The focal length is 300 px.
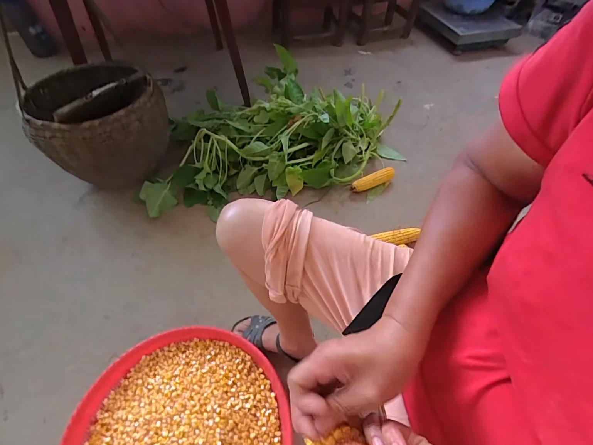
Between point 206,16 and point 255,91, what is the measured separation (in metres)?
0.536

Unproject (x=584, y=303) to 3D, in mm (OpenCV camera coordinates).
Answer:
(167, 47, 173)

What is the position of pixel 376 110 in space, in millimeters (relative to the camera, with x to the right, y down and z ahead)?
(342, -483, 1280)

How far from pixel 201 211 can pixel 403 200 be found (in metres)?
0.730

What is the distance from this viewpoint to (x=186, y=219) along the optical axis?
101.6 centimetres

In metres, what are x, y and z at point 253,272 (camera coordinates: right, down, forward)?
(-0.069, 0.080, 0.480)

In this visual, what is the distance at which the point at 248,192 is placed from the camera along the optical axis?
3.469ft

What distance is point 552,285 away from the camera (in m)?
0.190

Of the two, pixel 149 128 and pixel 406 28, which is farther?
pixel 406 28

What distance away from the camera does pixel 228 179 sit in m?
1.088

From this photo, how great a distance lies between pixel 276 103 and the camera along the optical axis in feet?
3.573

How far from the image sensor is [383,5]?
1.998 metres

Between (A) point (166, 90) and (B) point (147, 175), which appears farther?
(A) point (166, 90)

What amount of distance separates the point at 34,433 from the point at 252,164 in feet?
2.941

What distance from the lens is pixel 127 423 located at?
0.657 m

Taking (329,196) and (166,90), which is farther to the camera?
(166,90)

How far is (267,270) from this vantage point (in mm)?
436

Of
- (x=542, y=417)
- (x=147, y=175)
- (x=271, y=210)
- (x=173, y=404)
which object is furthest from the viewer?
(x=147, y=175)

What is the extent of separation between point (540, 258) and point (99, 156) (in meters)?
1.016

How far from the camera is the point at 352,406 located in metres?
0.256

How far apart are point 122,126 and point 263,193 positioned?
46.0 centimetres

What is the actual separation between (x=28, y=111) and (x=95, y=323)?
71.5cm

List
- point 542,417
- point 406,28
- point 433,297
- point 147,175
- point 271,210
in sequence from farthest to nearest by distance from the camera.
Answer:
point 406,28 > point 147,175 > point 271,210 > point 433,297 > point 542,417
